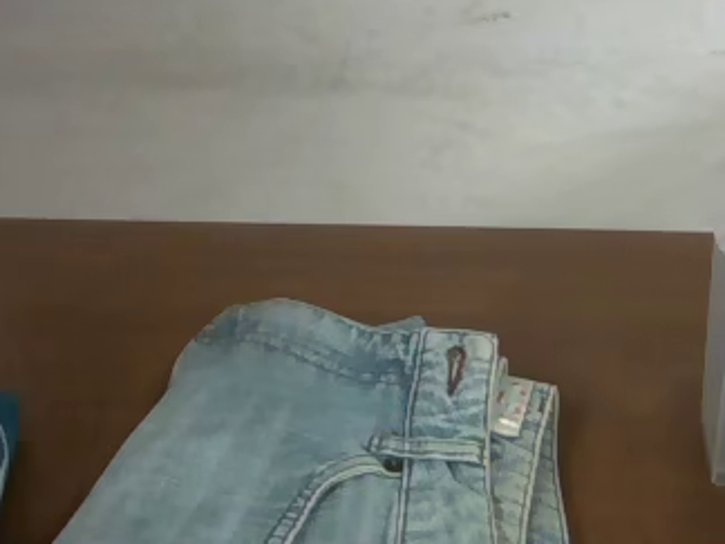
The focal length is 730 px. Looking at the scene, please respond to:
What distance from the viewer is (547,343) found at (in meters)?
0.455

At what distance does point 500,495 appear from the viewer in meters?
0.298

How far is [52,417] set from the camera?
0.434 m

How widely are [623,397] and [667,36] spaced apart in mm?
296

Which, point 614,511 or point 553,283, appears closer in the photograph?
point 614,511

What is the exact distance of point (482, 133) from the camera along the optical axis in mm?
598

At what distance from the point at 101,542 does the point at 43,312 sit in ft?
0.999

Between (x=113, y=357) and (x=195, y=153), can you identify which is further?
(x=195, y=153)

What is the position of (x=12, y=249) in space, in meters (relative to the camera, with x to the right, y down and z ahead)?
(-0.288, -0.017, 0.667)

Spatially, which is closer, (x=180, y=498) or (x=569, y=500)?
(x=180, y=498)

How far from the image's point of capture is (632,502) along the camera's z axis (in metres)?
0.322

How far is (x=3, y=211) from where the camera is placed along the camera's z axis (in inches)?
28.97

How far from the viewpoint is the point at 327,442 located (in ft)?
1.077

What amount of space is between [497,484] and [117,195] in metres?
0.507

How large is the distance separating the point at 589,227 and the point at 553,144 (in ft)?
0.262

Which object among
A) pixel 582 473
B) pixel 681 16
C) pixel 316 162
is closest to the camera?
pixel 582 473

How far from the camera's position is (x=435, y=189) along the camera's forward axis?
628 mm

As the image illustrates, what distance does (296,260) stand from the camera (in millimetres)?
599

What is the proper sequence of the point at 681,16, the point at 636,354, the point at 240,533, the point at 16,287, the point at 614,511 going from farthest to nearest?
the point at 16,287 > the point at 681,16 > the point at 636,354 > the point at 614,511 > the point at 240,533

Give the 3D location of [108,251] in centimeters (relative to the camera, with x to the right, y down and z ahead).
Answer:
(-20.6, -1.5, 64.6)

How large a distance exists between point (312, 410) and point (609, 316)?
23.4cm

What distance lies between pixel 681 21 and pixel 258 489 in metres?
0.451

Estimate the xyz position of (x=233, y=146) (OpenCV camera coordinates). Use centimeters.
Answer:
(-10.5, -10.5, 65.4)
